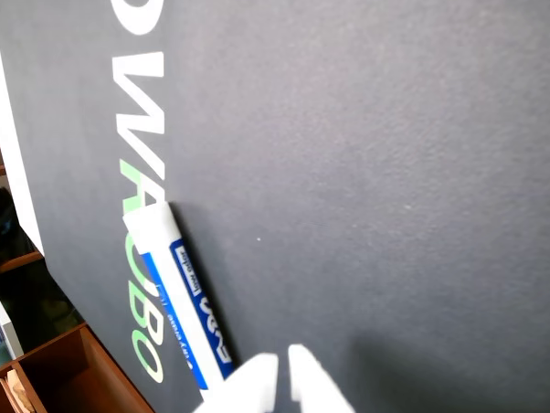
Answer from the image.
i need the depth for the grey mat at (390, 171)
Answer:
Estimated at 2.9 inches.
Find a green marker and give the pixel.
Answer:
The camera can't see the green marker from here.
